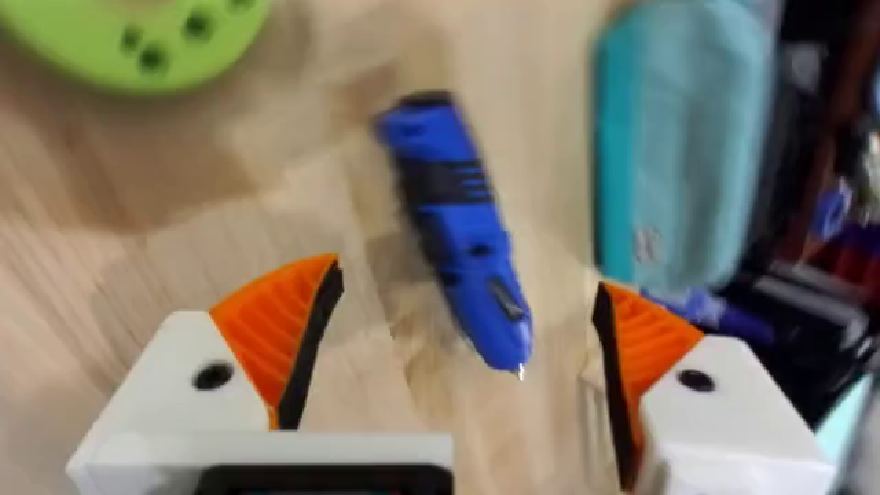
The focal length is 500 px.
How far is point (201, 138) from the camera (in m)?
0.211
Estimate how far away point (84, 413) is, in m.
0.222
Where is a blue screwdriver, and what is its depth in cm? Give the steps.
Location: (457, 235)
Edge pixels: (423, 252), (502, 222)
Size in pixels = √((502 − 423)² + (252 − 222)²) = 85 px
Actual size ≈ 4.8 cm
Depth = focal length × actual size / size in pixels = 500 × 4.8 / 85 = 28.2 cm
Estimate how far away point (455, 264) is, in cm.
28.5
